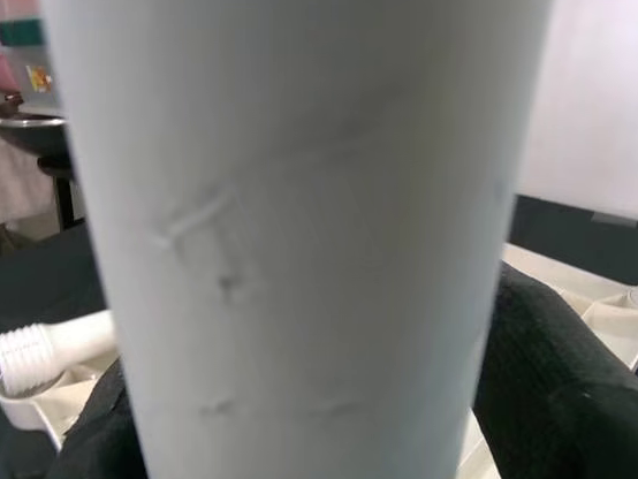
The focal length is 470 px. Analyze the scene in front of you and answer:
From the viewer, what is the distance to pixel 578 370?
0.06 m

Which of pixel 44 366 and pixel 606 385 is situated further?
pixel 44 366

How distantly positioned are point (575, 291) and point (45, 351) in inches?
18.64

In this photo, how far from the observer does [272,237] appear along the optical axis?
56 mm

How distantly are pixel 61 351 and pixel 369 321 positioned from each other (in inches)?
14.80

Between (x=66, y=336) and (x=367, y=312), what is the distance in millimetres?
378

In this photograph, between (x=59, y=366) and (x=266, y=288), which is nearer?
(x=266, y=288)

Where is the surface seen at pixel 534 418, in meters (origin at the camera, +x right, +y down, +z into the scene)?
(0.029, 0.024, 0.063)

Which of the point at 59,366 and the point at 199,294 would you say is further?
the point at 59,366

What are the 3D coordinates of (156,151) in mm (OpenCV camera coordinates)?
(-18, -10, 53)

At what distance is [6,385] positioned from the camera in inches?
13.48

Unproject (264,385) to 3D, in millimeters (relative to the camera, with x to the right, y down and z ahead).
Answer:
(-7, 19, 62)

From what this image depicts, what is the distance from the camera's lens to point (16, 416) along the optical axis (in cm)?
34.0

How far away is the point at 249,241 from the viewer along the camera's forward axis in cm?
5.6

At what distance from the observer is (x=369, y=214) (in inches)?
2.23

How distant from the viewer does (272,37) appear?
0.158 ft

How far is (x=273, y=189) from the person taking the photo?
0.176 feet

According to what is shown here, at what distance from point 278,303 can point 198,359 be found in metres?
0.01

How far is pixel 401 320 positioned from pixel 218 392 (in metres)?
0.03

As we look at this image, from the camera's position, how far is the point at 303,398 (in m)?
0.06
